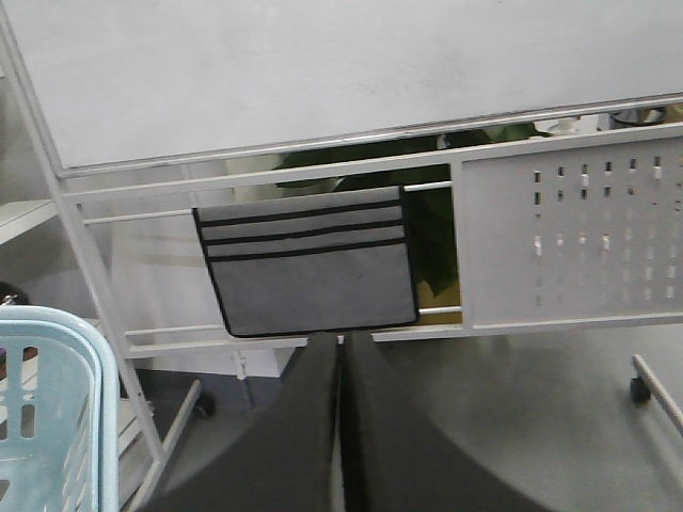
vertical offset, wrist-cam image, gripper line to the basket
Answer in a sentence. The basket is 123 millimetres down.
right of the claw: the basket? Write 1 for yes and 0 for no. 0
